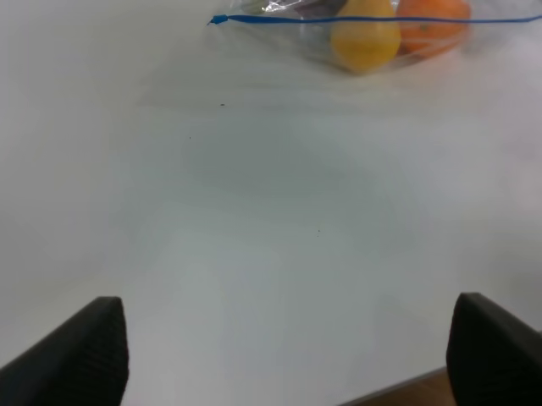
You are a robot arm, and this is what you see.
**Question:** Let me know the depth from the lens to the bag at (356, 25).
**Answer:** It's about 18.4 inches away.

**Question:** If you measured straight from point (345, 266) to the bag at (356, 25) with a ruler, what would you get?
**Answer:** Approximately 9.2 inches.

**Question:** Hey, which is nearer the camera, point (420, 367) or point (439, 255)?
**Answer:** That's point (420, 367).

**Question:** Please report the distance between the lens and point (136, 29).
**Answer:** 20.6 inches, roughly.

